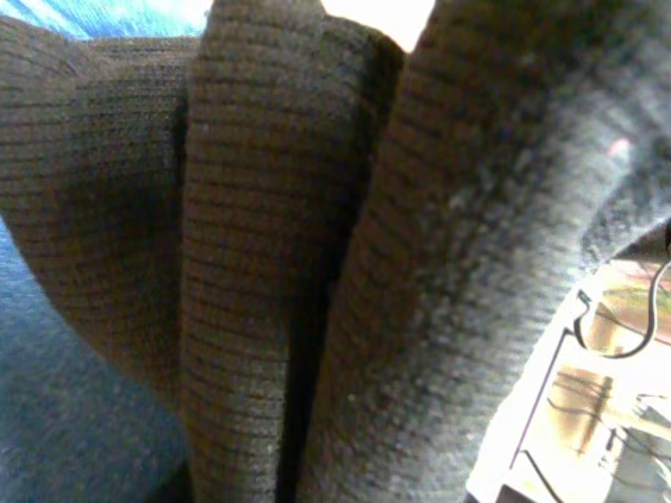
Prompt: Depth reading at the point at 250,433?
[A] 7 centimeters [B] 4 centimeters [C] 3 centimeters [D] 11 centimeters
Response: A

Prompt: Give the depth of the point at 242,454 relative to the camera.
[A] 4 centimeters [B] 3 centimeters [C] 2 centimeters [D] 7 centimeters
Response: D

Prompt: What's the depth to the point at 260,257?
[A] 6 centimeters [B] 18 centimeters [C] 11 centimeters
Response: A

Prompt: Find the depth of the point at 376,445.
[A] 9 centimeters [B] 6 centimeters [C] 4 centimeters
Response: B

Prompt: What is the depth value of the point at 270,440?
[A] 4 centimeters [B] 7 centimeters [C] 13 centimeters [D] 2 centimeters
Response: B

